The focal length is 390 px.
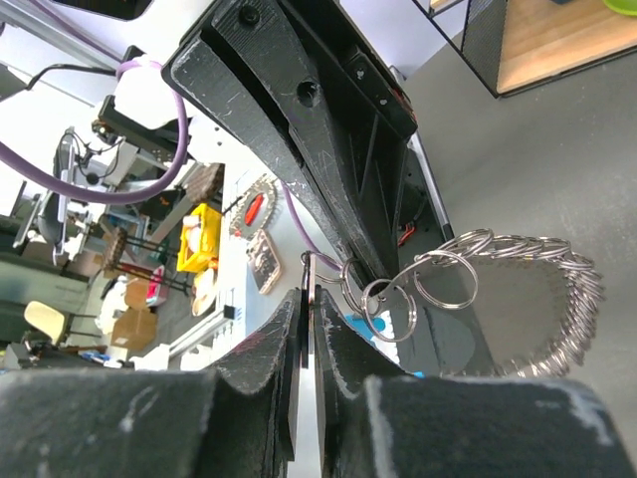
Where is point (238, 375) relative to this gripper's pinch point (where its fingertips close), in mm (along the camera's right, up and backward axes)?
(-11, -4, 78)

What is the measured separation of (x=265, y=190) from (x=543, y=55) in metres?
0.61

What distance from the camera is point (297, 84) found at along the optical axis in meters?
0.14

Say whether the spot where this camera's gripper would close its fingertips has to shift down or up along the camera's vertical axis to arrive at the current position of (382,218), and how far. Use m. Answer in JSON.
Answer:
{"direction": "up", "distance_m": 0.030}

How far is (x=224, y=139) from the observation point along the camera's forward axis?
47.5 cm

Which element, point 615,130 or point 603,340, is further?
point 615,130

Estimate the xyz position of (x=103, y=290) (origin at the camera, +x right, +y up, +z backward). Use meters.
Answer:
(-2.430, -0.542, -4.369)

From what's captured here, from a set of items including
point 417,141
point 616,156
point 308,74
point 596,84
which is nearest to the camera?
point 308,74

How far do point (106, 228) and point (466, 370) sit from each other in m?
3.36

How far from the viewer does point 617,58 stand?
15.99 inches

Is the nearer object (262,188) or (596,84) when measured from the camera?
(596,84)

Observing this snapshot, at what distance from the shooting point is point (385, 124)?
18.1 centimetres

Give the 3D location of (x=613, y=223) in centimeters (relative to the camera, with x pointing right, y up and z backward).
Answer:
(27.5, 1.7, -35.9)

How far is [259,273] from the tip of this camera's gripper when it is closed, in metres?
0.66

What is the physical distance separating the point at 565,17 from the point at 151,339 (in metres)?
3.76

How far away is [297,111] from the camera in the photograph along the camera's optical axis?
0.486 feet

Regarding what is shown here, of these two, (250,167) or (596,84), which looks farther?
(250,167)

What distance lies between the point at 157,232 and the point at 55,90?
1.37 meters

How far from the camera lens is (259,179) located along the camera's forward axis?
0.96 meters

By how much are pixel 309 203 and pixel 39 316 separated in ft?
18.06

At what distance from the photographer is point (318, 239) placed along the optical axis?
0.70 m

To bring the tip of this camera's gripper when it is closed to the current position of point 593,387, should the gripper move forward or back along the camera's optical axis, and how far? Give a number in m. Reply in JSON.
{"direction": "forward", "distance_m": 0.180}

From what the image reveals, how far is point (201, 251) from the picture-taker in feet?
9.05

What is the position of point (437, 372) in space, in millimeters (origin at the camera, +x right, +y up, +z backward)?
(134, -147, -439)

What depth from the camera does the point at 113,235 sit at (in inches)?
107.65

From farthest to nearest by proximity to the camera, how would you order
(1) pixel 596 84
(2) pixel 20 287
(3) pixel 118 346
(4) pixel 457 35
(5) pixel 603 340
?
(2) pixel 20 287 → (3) pixel 118 346 → (4) pixel 457 35 → (1) pixel 596 84 → (5) pixel 603 340

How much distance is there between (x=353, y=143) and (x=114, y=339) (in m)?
3.79
